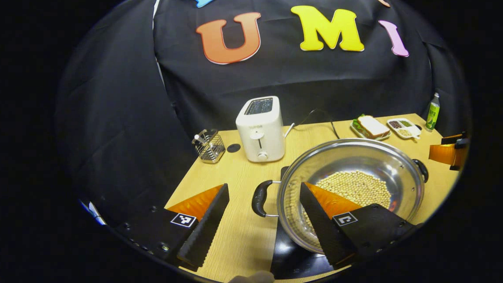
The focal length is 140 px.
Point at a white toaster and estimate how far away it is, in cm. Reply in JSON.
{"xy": [260, 129], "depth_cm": 33.4}
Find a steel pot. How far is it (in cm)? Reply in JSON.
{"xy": [351, 156], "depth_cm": 25.3}
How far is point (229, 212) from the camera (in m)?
0.248
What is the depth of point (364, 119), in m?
0.448
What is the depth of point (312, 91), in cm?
56.8
